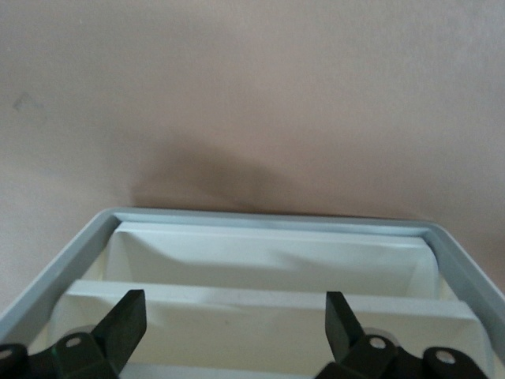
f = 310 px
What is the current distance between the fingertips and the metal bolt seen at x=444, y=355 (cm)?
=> 9.9
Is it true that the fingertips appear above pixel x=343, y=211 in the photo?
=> no
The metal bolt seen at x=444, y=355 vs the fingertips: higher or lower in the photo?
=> lower
